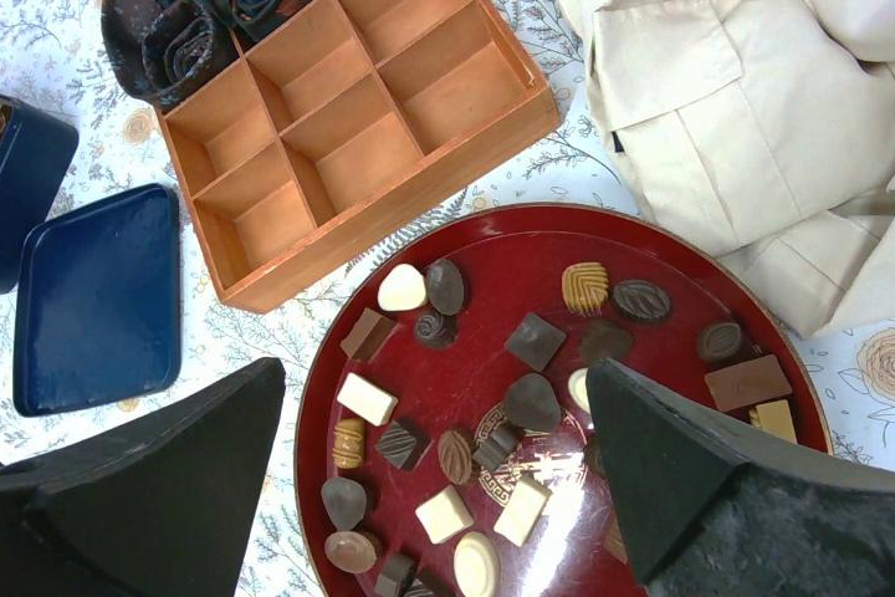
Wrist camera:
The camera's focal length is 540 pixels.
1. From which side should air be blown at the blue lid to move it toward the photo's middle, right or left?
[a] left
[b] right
[a] left
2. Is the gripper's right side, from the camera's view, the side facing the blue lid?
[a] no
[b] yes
[a] no
